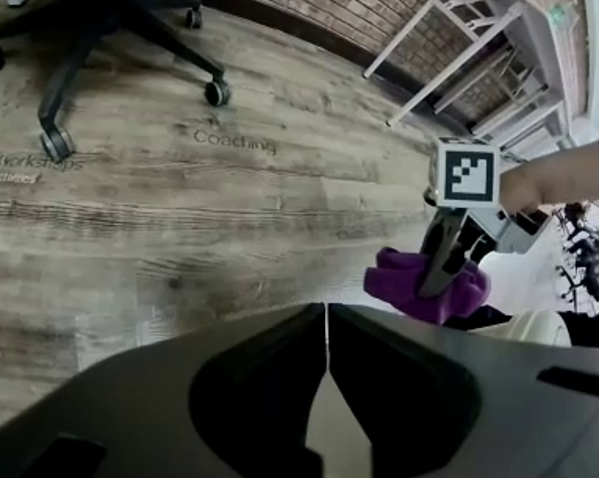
point 129,110 camera distance (centimeters) = 41.9
the cloth at 408,288 vs the white rack at 488,35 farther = white rack
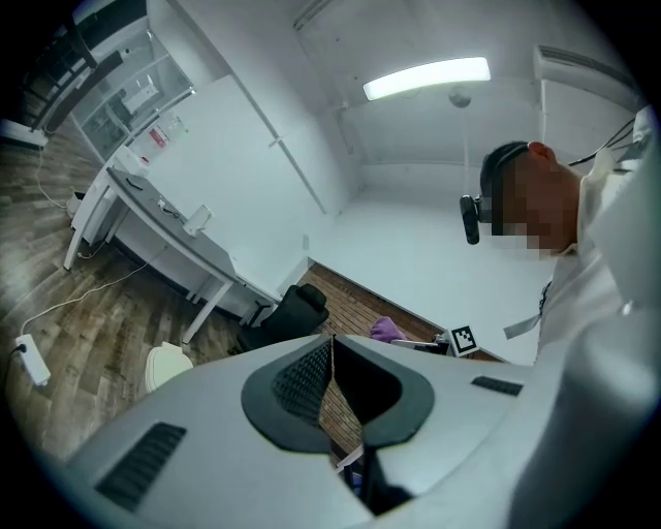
point 284,340 camera distance (centimeters) = 140.5
point 461,230 vs point 447,297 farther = point 461,230
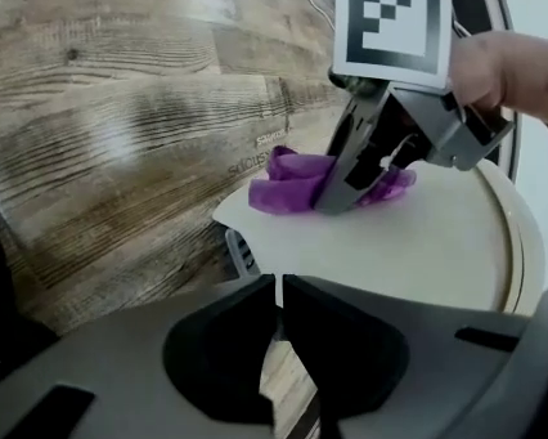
point 411,16 camera distance (centimeters) = 5.2
point 274,36 vs the purple cloth at 291,183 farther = point 274,36
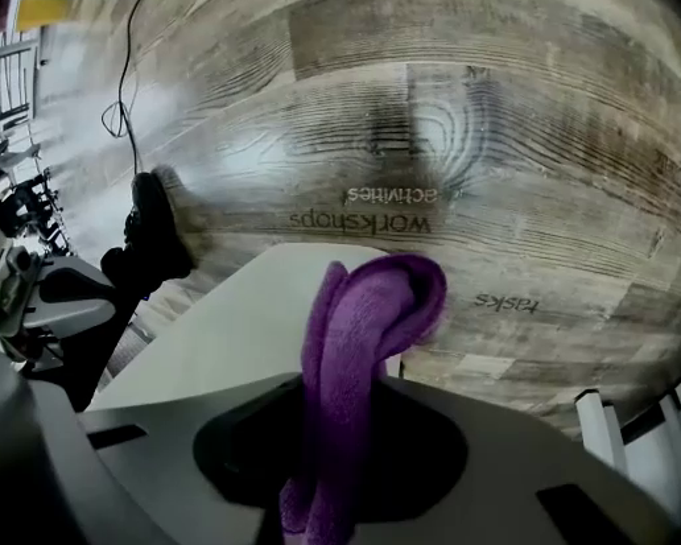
point 337,100 camera distance (centimeters) = 17.4
point 349,358 vs point 314,228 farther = point 314,228
